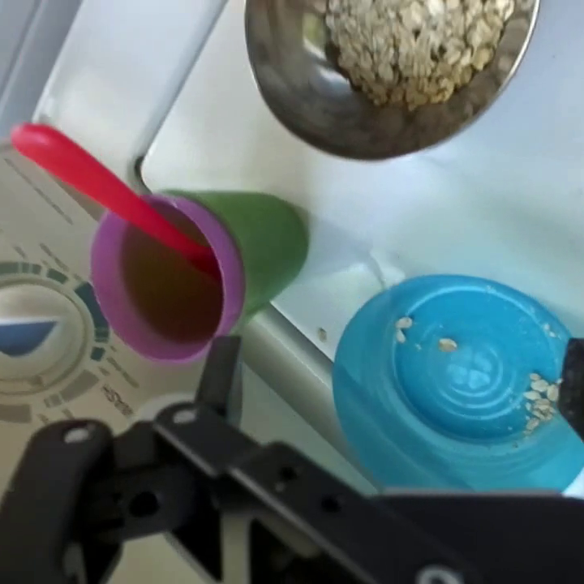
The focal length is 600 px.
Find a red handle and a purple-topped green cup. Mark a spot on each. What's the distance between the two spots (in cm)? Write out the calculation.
Red handle: at (42, 143), depth ~ 21.4 cm
Purple-topped green cup: at (172, 307), depth ~ 31.1 cm
Offset across the image ~ 6.7 cm
Depth offset = 31.1 - 21.4 = 9.7 cm
Total distance = sqrt(offset across the image**2 + depth offset**2) = sqrt(6.7**2 + 9.7**2) = 11.8 cm
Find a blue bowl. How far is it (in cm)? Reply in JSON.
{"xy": [431, 410], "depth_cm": 32.8}
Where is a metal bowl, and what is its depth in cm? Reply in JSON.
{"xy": [359, 130], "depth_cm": 27.2}
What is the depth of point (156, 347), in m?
0.286
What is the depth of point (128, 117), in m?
0.378
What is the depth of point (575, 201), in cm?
27.4
